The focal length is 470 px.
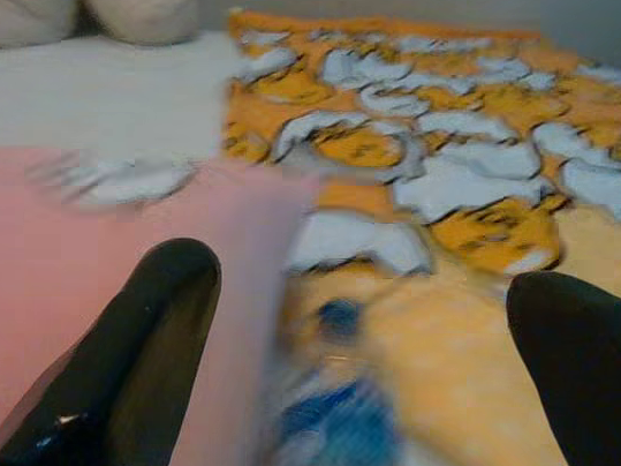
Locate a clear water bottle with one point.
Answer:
(336, 420)

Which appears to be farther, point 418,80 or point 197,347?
point 418,80

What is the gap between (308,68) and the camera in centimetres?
79.1

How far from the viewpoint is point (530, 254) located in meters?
0.401

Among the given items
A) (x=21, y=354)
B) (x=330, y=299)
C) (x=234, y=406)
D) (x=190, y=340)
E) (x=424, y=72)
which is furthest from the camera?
(x=424, y=72)

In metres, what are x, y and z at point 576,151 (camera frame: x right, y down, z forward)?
(0.346, -0.105, 0.598)

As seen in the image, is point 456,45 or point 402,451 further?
point 456,45

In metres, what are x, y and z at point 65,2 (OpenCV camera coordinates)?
(-0.467, -0.438, 0.910)

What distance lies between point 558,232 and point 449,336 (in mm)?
225

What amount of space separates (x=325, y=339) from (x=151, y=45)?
833 millimetres

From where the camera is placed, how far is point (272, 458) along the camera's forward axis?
22.3 centimetres

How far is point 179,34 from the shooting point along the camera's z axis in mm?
943

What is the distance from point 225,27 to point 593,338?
46.45 inches

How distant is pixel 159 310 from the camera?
0.237ft

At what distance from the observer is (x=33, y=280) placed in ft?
0.513

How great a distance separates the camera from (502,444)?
0.236m

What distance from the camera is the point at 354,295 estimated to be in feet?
1.008

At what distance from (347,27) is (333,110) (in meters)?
0.527
